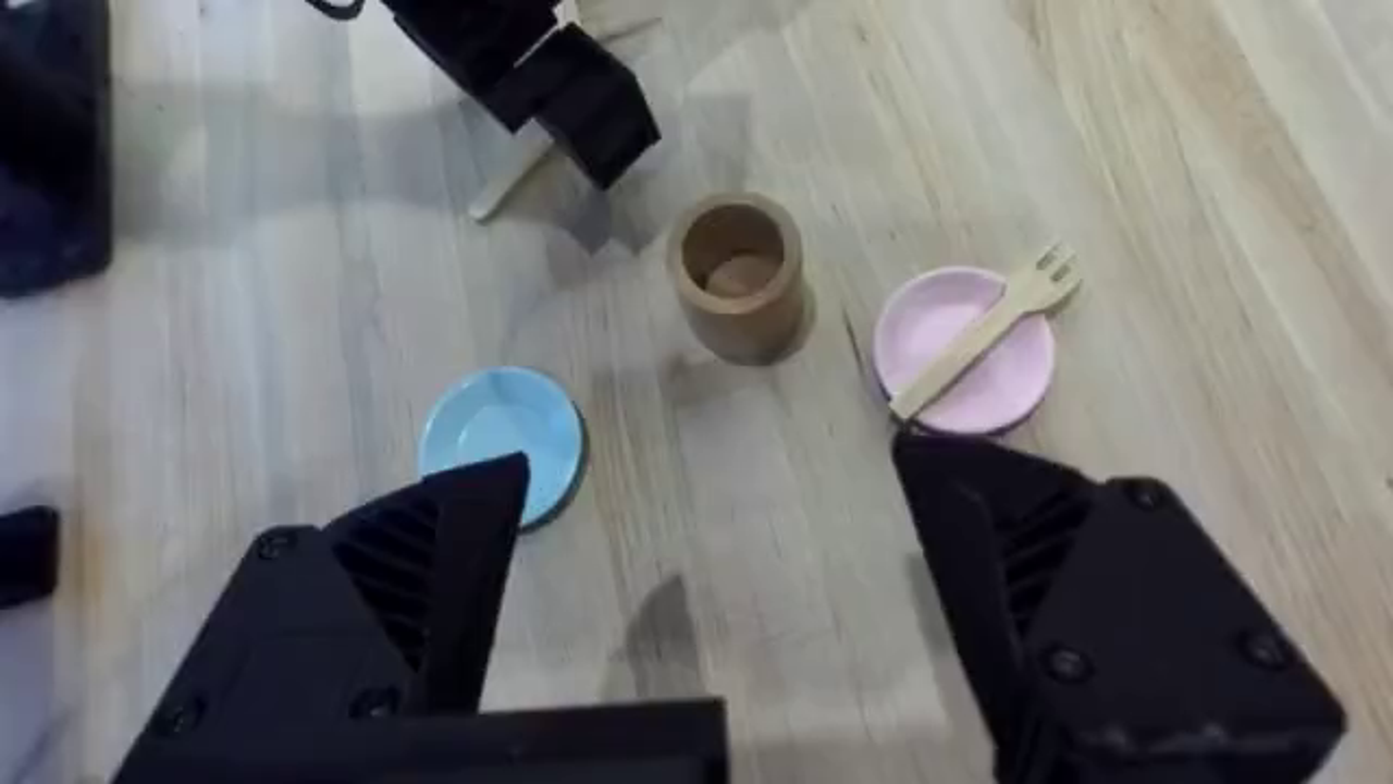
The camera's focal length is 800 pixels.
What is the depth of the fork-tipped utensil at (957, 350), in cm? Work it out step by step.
True size ≈ 11.0 cm
Endpoints: (891, 402), (1075, 259)
Size in the image = √((1075 - 891)² + (402 - 259)²) = 233 px
Depth = focal length × true size / size in the image = 800 × 11.0 / 233 = 37.8 cm
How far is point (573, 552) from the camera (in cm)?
36.6
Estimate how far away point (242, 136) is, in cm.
46.1
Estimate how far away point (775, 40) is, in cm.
43.5
